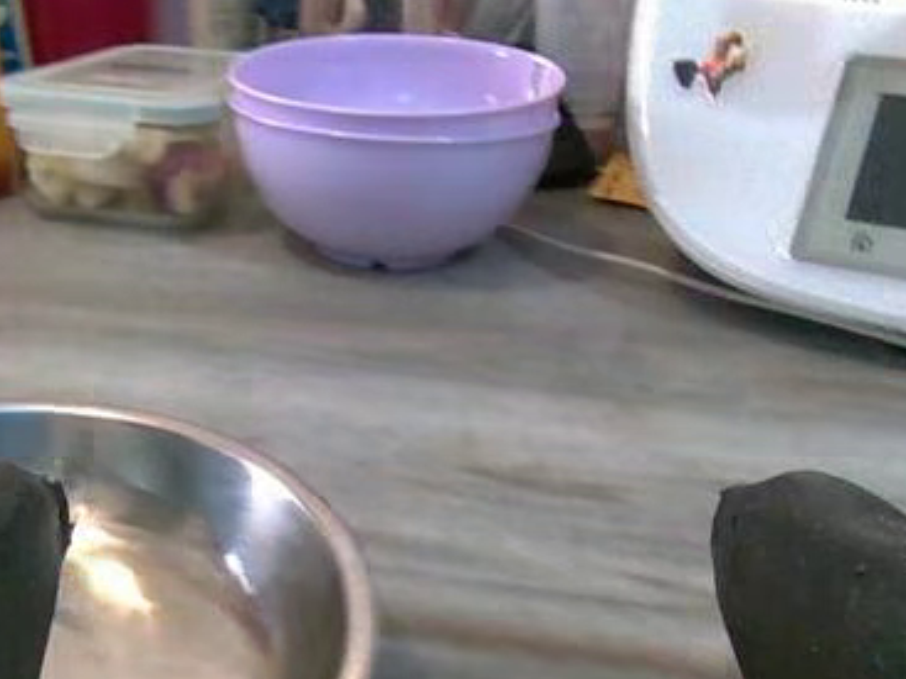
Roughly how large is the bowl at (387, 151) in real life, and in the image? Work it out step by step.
Actual size ≈ 12.7 cm
Endpoints: (240, 151), (549, 151)
Size in pixels = 549 − 240 = 309 px
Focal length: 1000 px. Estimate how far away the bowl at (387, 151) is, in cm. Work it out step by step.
Depth = focal length × actual size / size in pixels = 1000 × 12.7 / 309 = 41.1 cm
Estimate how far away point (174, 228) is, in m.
0.47
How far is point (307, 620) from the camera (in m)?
0.19
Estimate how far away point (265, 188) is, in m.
0.42
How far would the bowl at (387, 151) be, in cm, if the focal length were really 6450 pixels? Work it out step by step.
Depth = focal length × actual size / size in pixels = 6450 × 12.7 / 309 = 265.1 cm
